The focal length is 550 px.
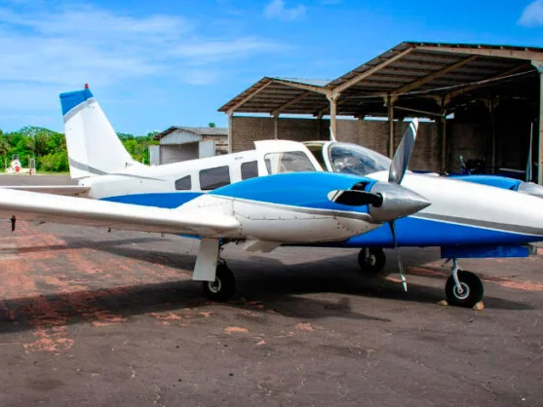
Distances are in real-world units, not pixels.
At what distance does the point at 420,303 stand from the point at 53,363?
16.9 ft

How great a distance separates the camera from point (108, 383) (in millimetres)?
4764

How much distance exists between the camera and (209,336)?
631 cm

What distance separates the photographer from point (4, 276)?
938 centimetres

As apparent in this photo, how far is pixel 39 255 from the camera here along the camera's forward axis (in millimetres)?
11652

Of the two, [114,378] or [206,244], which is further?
[206,244]

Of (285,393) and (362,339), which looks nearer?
(285,393)

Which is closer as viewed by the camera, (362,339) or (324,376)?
(324,376)

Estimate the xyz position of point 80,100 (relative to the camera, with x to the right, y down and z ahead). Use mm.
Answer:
(-4481, -2417, 12664)

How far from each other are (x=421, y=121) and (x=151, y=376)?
125 feet

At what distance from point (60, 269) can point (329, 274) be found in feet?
16.7

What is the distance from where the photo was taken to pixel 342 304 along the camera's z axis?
8027 mm

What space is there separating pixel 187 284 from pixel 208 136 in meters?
38.1

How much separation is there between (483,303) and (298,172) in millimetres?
3145

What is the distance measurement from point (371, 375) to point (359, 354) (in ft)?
1.92

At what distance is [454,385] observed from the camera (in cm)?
498

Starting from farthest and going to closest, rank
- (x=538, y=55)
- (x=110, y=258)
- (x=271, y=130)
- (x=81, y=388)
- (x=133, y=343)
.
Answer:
(x=271, y=130) → (x=538, y=55) → (x=110, y=258) → (x=133, y=343) → (x=81, y=388)

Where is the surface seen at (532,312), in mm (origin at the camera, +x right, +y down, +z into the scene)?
(3418, 1439, 7675)

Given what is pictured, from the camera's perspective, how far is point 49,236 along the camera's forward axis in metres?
14.9

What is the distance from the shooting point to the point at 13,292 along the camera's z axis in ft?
26.7

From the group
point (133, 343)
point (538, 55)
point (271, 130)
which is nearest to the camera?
point (133, 343)

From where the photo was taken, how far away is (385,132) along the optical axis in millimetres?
38717

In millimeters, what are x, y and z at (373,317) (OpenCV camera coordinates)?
(1305, 1480, 7285)
